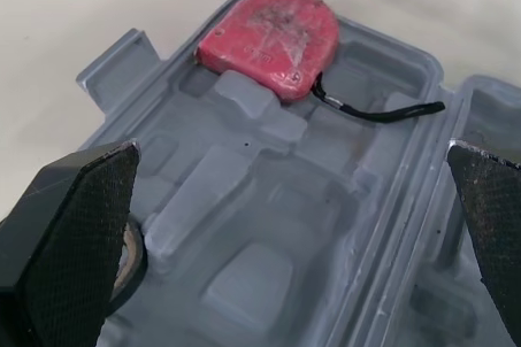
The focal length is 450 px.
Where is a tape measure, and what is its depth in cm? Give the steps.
Position in the image: (270, 46)
Endpoints: (224, 16), (330, 63)
Apparent size = √((330 − 224)² + (63 − 16)²) = 116 px
Actual size ≈ 6.0 cm
Distance = focal length × actual size / apparent size = 450 × 6.0 / 116 = 23.3 cm
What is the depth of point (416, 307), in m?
0.160
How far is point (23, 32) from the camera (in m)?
0.245
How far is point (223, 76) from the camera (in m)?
0.219
